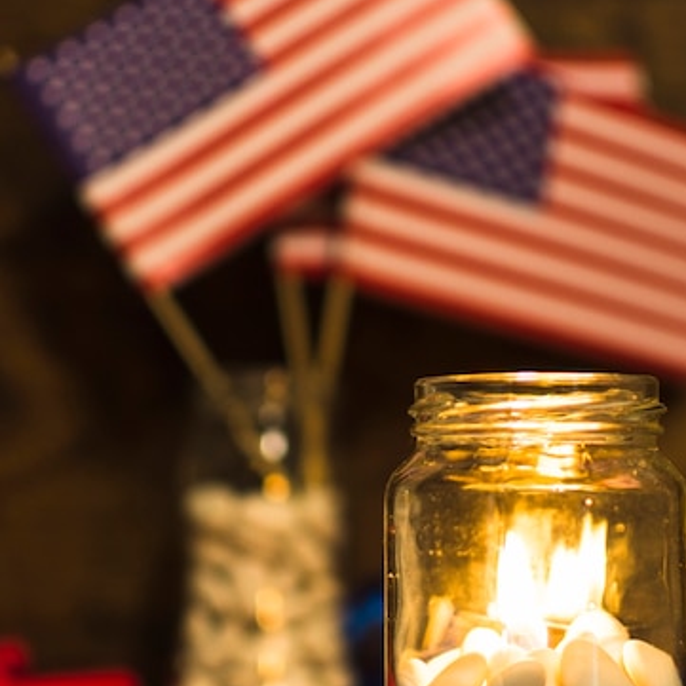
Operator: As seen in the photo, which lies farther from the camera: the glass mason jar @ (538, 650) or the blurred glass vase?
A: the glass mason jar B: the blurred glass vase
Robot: B
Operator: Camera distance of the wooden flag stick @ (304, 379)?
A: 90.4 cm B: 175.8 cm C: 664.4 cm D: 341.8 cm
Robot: A
